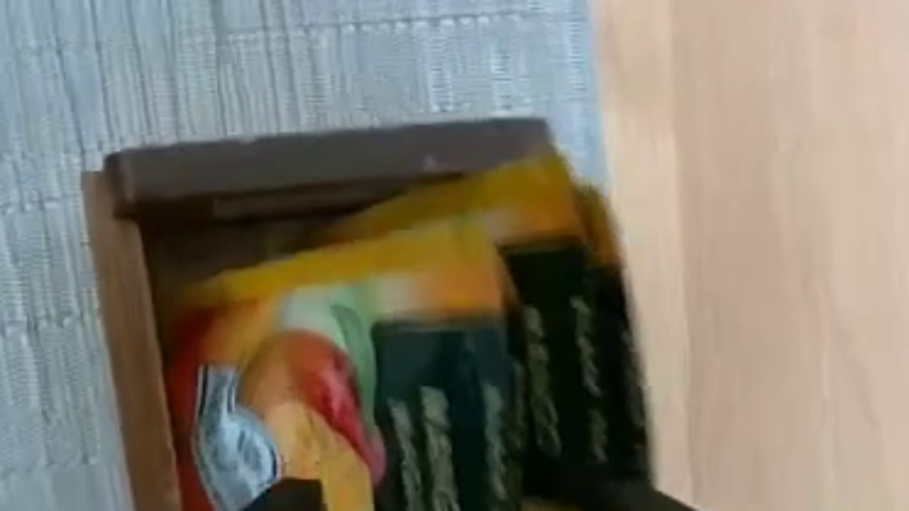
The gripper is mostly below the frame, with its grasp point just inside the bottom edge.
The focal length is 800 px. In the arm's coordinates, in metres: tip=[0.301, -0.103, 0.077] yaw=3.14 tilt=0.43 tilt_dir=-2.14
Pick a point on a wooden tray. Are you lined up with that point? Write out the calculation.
Wooden tray: pixel (272, 184)
Going straight down, the gripper lands at: (447, 488)
Error right in the image ≈ -0.021 m
Error up in the image ≈ 0.050 m
Image right, in the arm's axes = (cos(yaw), sin(yaw)) = (cos(3.14), sin(3.14)) = (-1.000, 0.002)
Image up, in the arm's axes = (-sin(yaw), cos(yaw)) = (-0.002, -1.000)
Move = error right × image right + error up × image up = -0.021 × (-1.000, 0.002) + 0.050 × (-0.002, -1.000) = (0.021, -0.050) m
Target = tip + move = (0.301, -0.103) + (0.021, -0.050) = (0.322, -0.153) m
Length of the move = √(0.021² + (-0.050)²) = 0.054 m
Lined up (within 0.02 m)? 0.054 ≥ 0.02, so no
